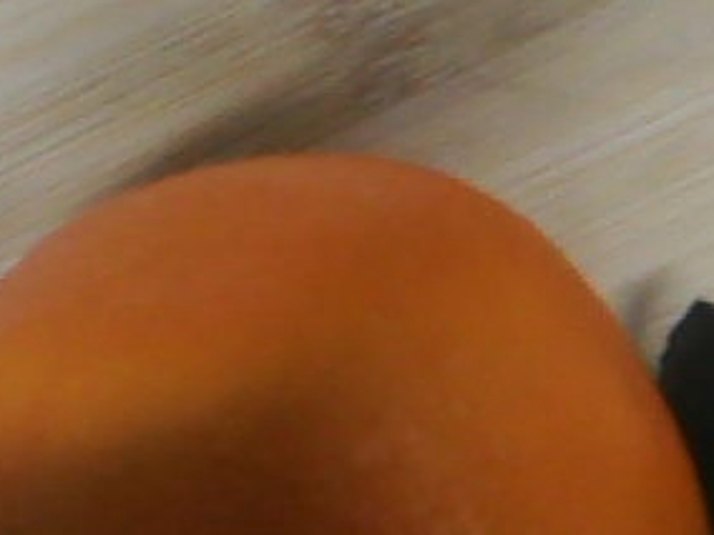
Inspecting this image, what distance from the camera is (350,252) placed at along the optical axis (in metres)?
0.094

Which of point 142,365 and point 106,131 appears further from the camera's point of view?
point 106,131

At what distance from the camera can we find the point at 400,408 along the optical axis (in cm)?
8.8

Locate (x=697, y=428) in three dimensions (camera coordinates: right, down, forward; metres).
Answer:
(0.028, 0.013, 0.107)

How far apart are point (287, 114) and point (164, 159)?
1.6 cm

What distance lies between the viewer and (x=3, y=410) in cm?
9.1

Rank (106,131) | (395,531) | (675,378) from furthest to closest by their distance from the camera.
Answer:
(106,131) → (675,378) → (395,531)

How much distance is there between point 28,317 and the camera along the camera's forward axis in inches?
3.78

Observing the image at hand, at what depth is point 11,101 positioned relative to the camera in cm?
14.7

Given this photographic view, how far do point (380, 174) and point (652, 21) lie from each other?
0.199ft

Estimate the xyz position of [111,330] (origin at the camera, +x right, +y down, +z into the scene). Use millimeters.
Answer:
(-18, 5, 91)

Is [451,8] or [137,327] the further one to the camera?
[451,8]

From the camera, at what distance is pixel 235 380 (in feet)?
0.287

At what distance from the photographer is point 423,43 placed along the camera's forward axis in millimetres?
149

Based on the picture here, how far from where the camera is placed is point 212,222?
0.098 meters

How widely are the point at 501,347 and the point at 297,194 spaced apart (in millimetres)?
21

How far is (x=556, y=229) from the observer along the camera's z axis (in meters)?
0.147

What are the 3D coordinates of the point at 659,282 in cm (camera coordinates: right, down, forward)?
(3.5, 0.2, 14.6)

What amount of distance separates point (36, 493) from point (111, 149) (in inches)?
2.69

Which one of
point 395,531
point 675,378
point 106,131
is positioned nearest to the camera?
point 395,531

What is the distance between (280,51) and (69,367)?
0.224 feet

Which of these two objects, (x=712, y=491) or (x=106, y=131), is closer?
(x=712, y=491)
